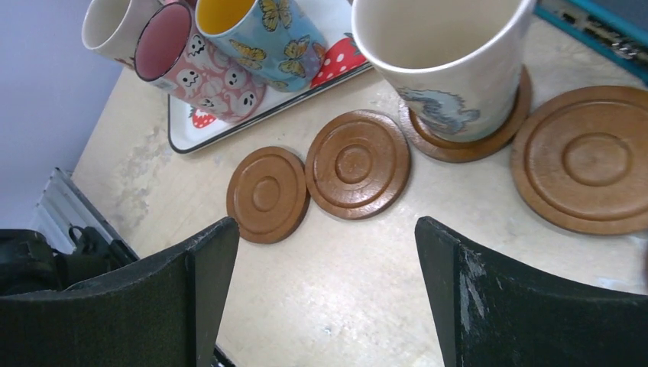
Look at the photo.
Judging by the image, how wide do you think the coaster at x=358, y=152 is?
(A) 45 centimetres
(B) 11 centimetres
(C) 22 centimetres
(B) 11 centimetres
Find the depth of the pink ghost-print mug at x=183, y=65.
(A) 31 centimetres
(B) 15 centimetres
(A) 31 centimetres
